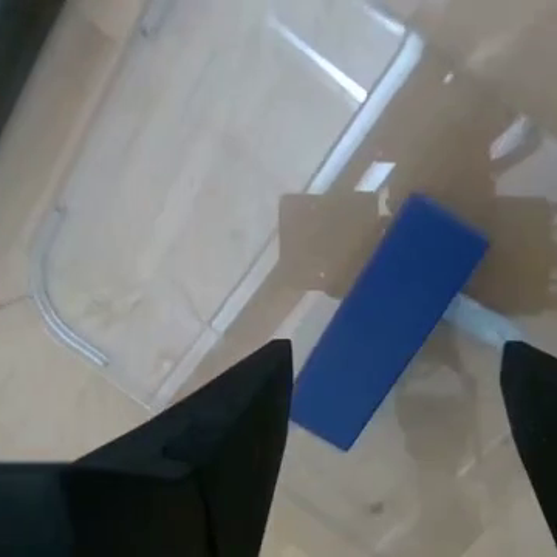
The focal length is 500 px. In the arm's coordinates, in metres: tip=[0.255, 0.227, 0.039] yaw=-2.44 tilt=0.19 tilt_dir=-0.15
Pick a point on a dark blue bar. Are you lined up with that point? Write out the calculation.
Dark blue bar: pixel (386, 316)
Where the gripper would land: (402, 336)
Gap right in the picture ~ -0.004 m
Gap up in the picture ~ 0.006 m
Picture right, in the arm's axes = (cos(yaw), sin(yaw)) = (cos(-2.44), sin(-2.44)) = (-0.764, -0.645)
Picture up, in the arm's axes = (-sin(yaw), cos(yaw)) = (0.645, -0.764)
Move = gap right * picture right + gap up * picture up = -0.004 * (-0.764, -0.645) + 0.006 * (0.645, -0.764) = (0.007, -0.002) m
Goal = tip + move = (0.255, 0.227) + (0.007, -0.002) = (0.262, 0.225) m
Length of the move = sqrt(0.007**2 + (-0.002)**2) = 0.007 m
Lined up (within 0.02 m)? 0.007 < 0.02, so yes
